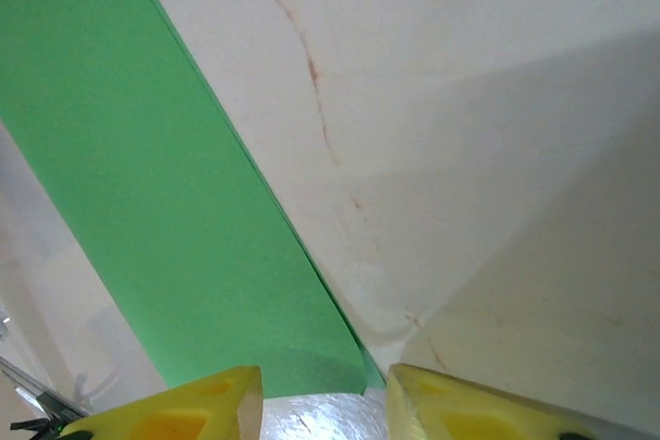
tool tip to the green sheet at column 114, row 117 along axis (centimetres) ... 4
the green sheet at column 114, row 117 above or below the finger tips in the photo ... above
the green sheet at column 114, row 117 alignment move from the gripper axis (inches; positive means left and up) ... (+2, +2)
